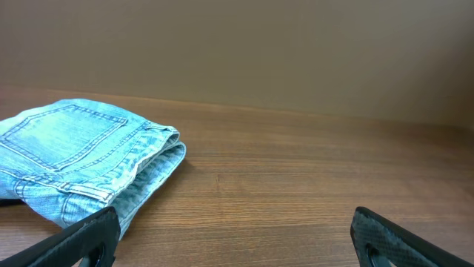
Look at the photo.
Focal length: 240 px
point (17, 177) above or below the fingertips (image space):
above
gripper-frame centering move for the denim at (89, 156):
19.4 centimetres to the left, 9.3 centimetres down
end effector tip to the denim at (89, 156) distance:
29.2 centimetres
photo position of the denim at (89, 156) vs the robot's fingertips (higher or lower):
higher
